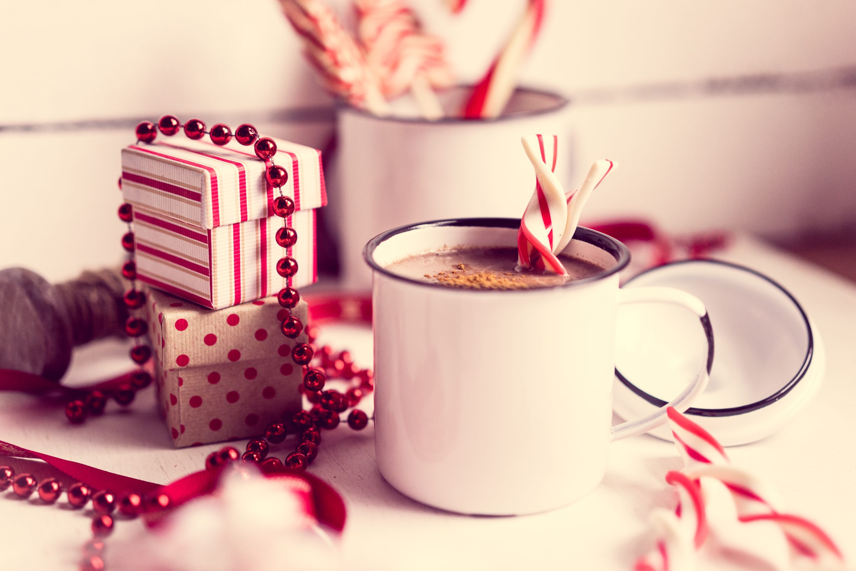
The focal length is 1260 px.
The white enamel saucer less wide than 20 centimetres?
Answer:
yes
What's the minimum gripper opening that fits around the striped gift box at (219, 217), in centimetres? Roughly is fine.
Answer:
6 centimetres
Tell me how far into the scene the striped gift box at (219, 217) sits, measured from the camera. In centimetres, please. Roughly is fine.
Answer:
41 centimetres
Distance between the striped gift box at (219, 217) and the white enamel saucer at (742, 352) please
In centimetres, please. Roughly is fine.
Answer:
20 centimetres
